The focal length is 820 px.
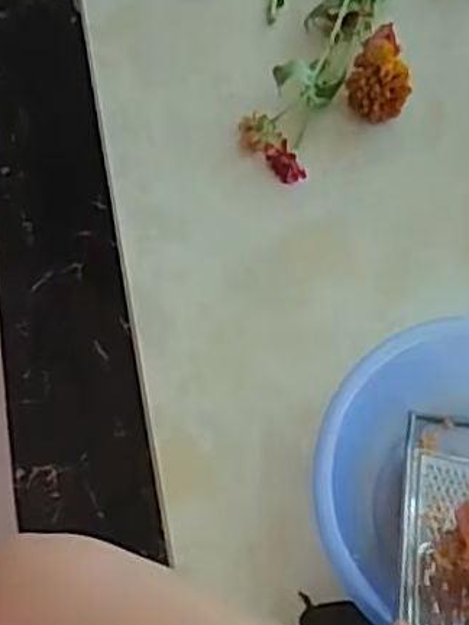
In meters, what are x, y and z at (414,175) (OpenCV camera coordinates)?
(0.156, -0.118, 0.701)

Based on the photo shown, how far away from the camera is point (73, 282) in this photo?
1184 millimetres

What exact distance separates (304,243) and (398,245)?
0.257 ft

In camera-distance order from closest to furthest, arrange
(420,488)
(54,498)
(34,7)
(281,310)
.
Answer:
(420,488)
(281,310)
(54,498)
(34,7)

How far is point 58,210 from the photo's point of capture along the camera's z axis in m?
1.22

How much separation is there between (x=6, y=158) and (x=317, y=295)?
0.77 metres

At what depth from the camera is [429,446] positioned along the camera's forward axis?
1.919 feet

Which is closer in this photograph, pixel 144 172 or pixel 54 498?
pixel 144 172

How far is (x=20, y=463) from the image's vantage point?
3.525 feet

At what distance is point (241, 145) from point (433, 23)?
0.23 m

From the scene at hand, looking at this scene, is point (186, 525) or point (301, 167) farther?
point (301, 167)

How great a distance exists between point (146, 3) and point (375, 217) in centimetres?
30.3

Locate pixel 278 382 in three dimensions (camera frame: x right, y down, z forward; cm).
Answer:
(3.4, 5.3, 62.1)

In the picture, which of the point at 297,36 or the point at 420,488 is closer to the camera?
the point at 420,488

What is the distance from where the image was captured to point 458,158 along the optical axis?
701mm

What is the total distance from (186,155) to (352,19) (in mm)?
199

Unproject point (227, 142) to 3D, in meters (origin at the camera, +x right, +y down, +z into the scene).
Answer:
(-0.005, -0.147, 0.715)

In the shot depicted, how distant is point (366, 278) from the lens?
0.66 metres

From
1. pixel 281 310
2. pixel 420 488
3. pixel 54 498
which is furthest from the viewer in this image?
pixel 54 498

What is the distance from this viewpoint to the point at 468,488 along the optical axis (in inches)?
21.46

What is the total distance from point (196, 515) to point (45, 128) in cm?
84.4

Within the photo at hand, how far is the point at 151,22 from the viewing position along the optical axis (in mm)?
771

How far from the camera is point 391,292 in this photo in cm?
65.2
